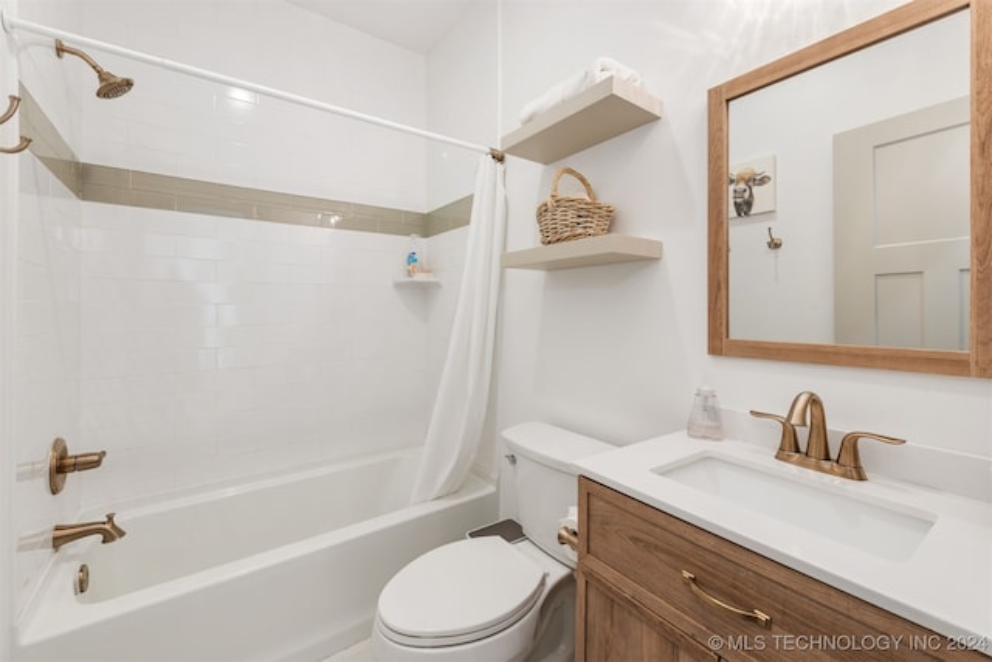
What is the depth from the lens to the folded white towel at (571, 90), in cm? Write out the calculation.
Edge pixels: (519, 116), (640, 77)
Real span parallel to the image plane ≈ 37.1 cm
Apparent span = √((640 − 519)² + (116 − 77)²) = 127 px
Focal length ≈ 430 px
Depth = focal length × real span / apparent span = 430 × 37.1 / 127 = 125.6 cm
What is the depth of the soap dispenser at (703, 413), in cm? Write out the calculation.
Edge pixels: (705, 386), (705, 439)
Real span parallel to the image plane ≈ 13.6 cm
Apparent span = 439 − 386 = 53 px
Depth = focal length × real span / apparent span = 430 × 13.6 / 53 = 110.3 cm
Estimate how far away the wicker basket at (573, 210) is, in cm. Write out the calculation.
Edge pixels: (536, 210), (614, 210)
Real span parallel to the image plane ≈ 24.4 cm
Apparent span = 614 − 536 = 78 px
Depth = focal length × real span / apparent span = 430 × 24.4 / 78 = 134.5 cm
